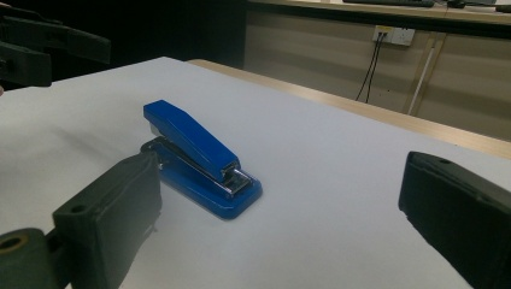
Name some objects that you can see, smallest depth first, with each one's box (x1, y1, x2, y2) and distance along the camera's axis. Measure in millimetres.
- blue stapler: [141, 100, 262, 219]; 238 mm
- white power outlet: [390, 28, 415, 46]; 1206 mm
- white power outlet: [372, 25, 394, 43]; 1222 mm

